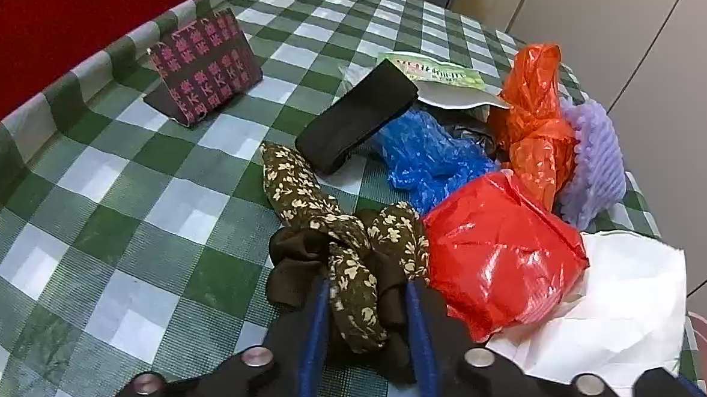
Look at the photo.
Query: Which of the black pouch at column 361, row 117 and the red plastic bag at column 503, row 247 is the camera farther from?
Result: the black pouch
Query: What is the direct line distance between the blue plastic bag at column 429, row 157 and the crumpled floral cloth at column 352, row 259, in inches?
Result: 3.9 inches
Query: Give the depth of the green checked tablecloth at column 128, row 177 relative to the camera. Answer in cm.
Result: 15.6 centimetres
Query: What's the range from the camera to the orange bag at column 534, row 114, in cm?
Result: 23.1 centimetres
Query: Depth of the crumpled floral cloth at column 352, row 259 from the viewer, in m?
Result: 0.119 metres
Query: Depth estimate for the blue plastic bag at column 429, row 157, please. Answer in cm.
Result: 20.0 centimetres
